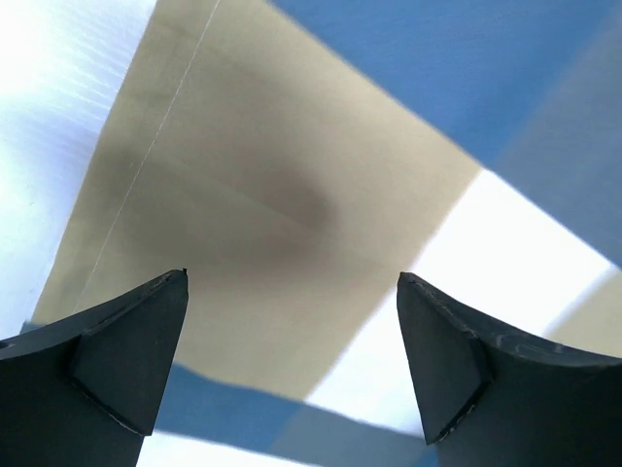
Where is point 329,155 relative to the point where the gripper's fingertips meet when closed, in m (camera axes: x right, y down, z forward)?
(0.019, -0.058, 0.042)

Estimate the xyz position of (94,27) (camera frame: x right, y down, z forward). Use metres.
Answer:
(-0.083, -0.084, 0.151)

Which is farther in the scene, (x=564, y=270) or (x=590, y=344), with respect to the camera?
(x=590, y=344)

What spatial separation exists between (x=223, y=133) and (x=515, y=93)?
14.7 centimetres

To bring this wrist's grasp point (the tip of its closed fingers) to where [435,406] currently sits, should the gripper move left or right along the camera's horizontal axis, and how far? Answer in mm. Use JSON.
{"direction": "right", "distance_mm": 42}

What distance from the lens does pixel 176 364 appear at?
9.59 inches

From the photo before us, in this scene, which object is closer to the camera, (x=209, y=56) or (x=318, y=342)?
(x=209, y=56)

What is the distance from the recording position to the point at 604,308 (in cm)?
28.0

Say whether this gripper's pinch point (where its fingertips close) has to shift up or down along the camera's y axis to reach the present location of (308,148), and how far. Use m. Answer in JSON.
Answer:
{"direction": "up", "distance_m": 0.060}

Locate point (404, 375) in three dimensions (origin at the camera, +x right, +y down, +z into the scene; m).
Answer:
(0.074, 0.101, 0.280)

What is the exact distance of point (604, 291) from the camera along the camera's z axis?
10.60 inches

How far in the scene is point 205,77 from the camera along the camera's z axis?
16.5cm

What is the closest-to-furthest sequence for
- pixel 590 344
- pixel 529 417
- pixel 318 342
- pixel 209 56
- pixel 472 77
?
pixel 529 417, pixel 209 56, pixel 472 77, pixel 318 342, pixel 590 344

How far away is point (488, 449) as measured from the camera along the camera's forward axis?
77mm

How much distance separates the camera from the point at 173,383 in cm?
25.2

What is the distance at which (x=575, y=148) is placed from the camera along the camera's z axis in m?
0.211

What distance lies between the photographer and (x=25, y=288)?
0.202m

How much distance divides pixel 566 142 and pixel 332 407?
0.233m

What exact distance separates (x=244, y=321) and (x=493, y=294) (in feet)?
0.542

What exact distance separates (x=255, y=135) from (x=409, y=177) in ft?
0.278

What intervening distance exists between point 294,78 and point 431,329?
0.404 ft

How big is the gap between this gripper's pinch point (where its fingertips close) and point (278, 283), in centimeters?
7.6

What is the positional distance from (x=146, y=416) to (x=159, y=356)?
18 mm

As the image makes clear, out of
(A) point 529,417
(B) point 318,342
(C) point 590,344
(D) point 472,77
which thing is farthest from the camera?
(C) point 590,344

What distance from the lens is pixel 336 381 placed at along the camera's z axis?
10.80 inches

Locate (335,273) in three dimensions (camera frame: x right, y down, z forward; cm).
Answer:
(1.9, 2.2, 22.7)

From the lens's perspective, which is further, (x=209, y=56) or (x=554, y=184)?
(x=554, y=184)
